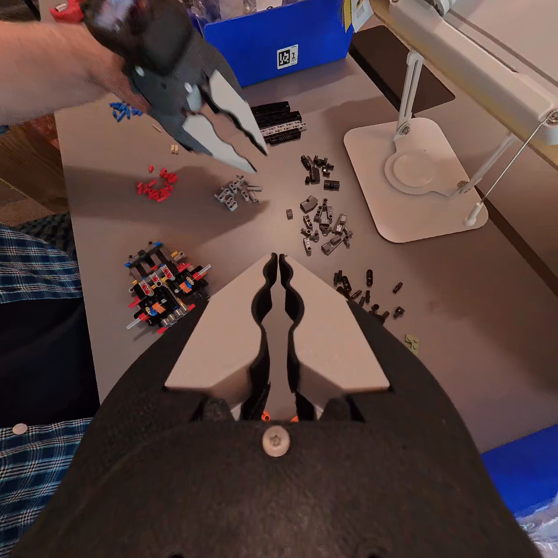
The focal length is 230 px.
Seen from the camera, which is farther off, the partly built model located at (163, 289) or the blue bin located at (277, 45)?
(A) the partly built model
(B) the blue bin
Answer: (B)
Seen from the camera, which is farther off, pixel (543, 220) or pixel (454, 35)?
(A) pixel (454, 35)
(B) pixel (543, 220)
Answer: (B)
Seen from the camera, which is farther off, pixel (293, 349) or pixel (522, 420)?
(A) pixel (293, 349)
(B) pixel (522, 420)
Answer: (B)
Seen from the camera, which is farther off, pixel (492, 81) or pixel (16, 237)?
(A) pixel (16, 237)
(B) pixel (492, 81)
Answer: (A)
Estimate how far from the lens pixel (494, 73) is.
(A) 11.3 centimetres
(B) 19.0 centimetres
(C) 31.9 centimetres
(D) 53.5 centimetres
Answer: (B)
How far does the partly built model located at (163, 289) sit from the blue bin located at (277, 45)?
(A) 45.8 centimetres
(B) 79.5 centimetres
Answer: (A)
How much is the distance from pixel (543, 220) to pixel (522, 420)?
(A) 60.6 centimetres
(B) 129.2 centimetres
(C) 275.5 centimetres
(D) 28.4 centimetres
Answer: (D)
